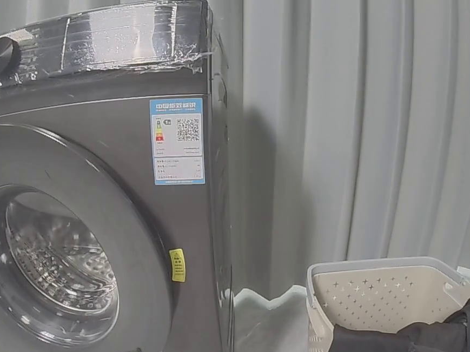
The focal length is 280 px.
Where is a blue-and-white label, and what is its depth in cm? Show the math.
Pixel: (178, 135)
Edges: (176, 98), (179, 184)
Size in pixels = sqrt((179 - 176)^2 + (184 - 98)^2) = 86 px
Physical size ≈ 10.9 cm
Distance from the camera = focal length * physical size / size in pixels = 280 * 10.9 / 86 = 35.5 cm
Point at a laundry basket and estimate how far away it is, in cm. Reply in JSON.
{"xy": [379, 294], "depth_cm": 70.9}
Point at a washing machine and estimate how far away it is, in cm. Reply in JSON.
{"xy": [73, 138], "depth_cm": 32.5}
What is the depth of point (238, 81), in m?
0.849
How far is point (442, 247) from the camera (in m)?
1.126
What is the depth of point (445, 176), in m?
1.047
